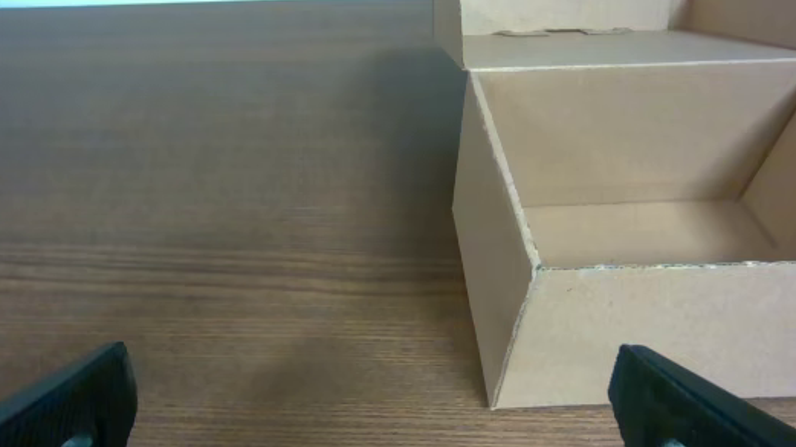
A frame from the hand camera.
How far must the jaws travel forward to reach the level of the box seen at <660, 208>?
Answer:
21.5 cm
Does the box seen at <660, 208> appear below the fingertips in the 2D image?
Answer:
no
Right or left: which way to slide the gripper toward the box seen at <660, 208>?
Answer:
right
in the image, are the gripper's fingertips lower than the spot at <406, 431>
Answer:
no
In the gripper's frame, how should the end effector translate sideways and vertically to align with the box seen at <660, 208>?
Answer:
right by 18.4 cm, down by 7.5 cm
